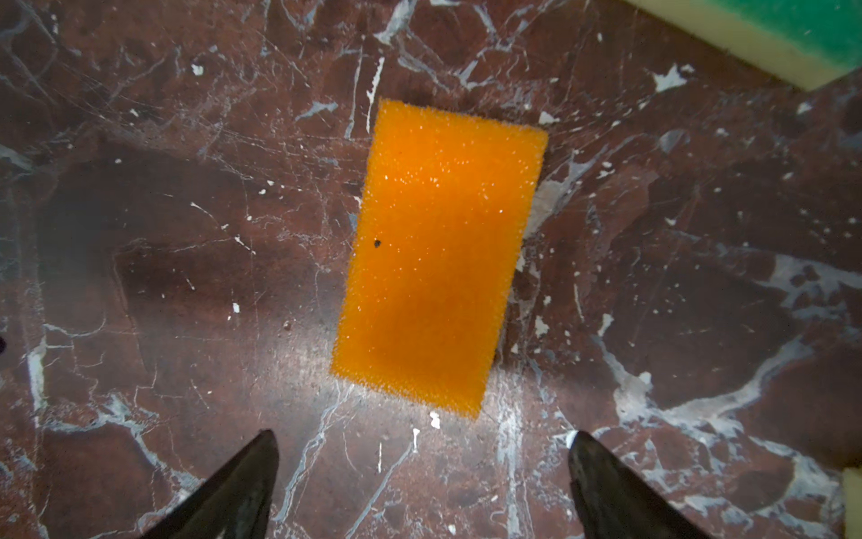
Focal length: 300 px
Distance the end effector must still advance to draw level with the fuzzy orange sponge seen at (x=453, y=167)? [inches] Roughly 2.4 in ahead of the tips.
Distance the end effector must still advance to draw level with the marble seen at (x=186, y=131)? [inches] Roughly 4.2 in ahead of the tips.
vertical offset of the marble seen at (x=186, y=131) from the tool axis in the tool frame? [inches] Shift 3.1 in up.
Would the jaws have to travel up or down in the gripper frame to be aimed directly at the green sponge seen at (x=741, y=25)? It's up in the gripper's frame.
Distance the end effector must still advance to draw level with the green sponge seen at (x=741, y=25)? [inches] Roughly 3.0 in ahead of the tips.
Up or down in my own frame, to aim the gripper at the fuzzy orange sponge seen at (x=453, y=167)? It's up.
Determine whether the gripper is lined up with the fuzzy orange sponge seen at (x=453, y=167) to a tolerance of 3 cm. No.
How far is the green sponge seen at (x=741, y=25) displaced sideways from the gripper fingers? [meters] About 0.116 m right, I think.
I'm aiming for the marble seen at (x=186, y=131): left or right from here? Left, that's it.
